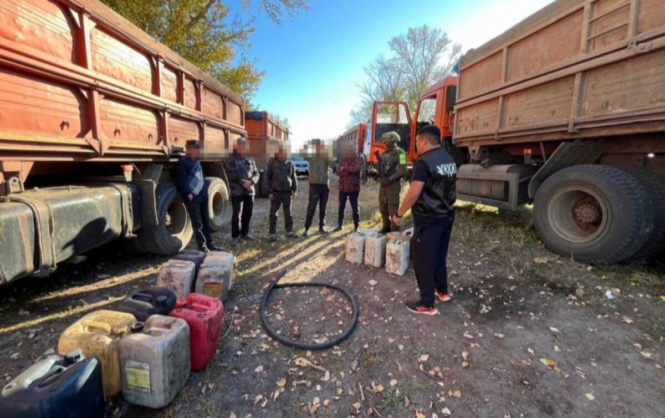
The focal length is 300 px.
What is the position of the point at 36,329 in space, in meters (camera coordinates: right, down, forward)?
(-2.52, 1.03, 2.55)

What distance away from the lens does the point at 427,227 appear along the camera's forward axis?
9.12ft

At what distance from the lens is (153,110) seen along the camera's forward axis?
3.58 meters

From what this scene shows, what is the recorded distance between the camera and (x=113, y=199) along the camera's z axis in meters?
3.02

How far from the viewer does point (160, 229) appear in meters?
3.76

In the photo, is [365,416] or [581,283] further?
[581,283]

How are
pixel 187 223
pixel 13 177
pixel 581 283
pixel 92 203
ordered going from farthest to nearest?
pixel 187 223
pixel 581 283
pixel 92 203
pixel 13 177

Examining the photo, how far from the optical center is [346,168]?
5.35 metres

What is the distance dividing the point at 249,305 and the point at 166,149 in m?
2.29

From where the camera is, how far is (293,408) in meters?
1.87

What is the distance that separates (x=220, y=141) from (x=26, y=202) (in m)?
3.74

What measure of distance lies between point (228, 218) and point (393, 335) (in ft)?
15.9

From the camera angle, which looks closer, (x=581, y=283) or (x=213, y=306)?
(x=213, y=306)

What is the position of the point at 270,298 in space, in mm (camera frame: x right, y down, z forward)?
(-663, 960, 3213)

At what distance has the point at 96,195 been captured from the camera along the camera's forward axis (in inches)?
111

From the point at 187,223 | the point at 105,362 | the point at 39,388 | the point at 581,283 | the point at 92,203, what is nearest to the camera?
the point at 39,388

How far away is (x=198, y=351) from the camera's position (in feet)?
6.69

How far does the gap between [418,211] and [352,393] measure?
63.3 inches

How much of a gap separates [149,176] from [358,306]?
119 inches

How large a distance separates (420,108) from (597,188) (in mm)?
6079

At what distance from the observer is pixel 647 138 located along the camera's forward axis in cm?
348

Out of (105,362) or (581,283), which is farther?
(581,283)

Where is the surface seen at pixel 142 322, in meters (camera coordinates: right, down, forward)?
(-1.30, 0.77, 2.05)
